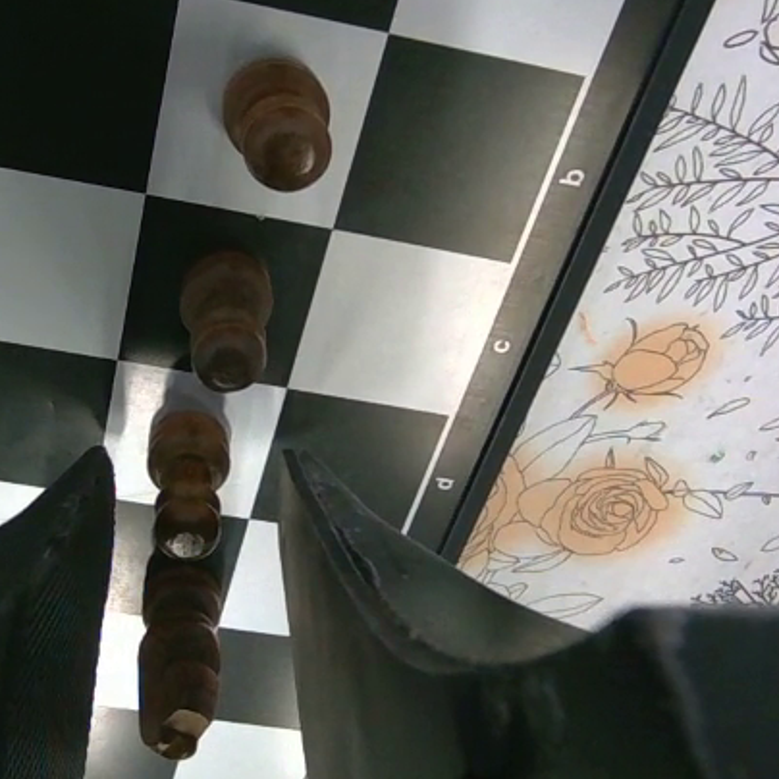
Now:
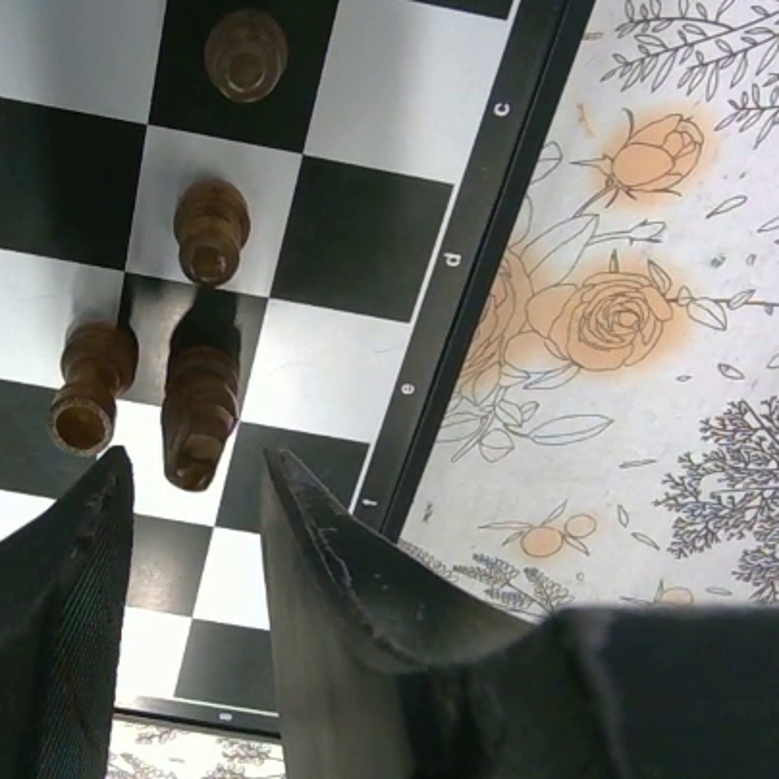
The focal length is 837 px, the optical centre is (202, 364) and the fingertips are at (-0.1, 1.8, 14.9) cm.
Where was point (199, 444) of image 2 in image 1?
[182, 717]
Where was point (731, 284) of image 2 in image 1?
[729, 477]
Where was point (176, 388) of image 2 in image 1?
[155, 626]
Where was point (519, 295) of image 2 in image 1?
[511, 489]
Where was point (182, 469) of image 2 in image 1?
[164, 743]
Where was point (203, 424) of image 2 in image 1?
[185, 693]
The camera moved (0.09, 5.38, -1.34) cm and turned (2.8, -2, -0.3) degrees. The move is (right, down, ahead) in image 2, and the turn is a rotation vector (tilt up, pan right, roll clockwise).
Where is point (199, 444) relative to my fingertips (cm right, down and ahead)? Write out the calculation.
Match in image 1: (182, 717)
Lens distortion: small
With the camera's turn undone = (182, 717) rotated by (-2.8, 2, 0.3) degrees = (209, 766)
Disparity in y = 766 - 444 = 322 px
Pixels from centre = 766 - 364 = 402 px
Depth = (focal length × move down - pixels from centre × move ahead) / disparity = (837 × 5.38 - 402 × (-1.34)) / 322 = (4503.06 - (-538.68)) / 322 = 5041.74 / 322 = 15.7 cm
Right of the camera = (x - centre x) × depth / focal length = (199 - 202) × 15.7 / 837 = -0.1 cm
Down from the camera = (y - centre y) × depth / focal length = (444 - 364) × 15.7 / 837 = 1.5 cm
From the fingertips = (right, down, depth) - fingertips = (-0.1, 1.5, 15.7) - (-0.1, 1.8, 14.9) = (0.0, -0.3, 0.8) cm
Would the fingertips close on that exact spot? maybe
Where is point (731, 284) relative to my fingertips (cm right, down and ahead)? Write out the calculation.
Match in image 1: (729, 477)
Lens distortion: small
With the camera's turn undone = (729, 477) rotated by (-2.8, 2, 0.3) degrees = (774, 525)
Disparity in y = 525 - 284 = 241 px
Pixels from centre = 525 - 364 = 161 px
Depth = (focal length × move down - pixels from centre × move ahead) / disparity = (837 × 5.38 - 161 × (-1.34)) / 241 = (4503.06 - (-215.74)) / 241 = 4718.8 / 241 = 19.6 cm
Right of the camera = (x - centre x) × depth / focal length = (731 - 202) × 19.6 / 837 = 12.4 cm
Down from the camera = (y - centre y) × depth / focal length = (284 - 364) × 19.6 / 837 = -1.9 cm
From the fingertips = (right, down, depth) - fingertips = (12.4, -1.9, 19.6) - (-0.1, 1.8, 14.9) = (12.5, -3.7, 4.7) cm
Would the fingertips close on that exact spot? no
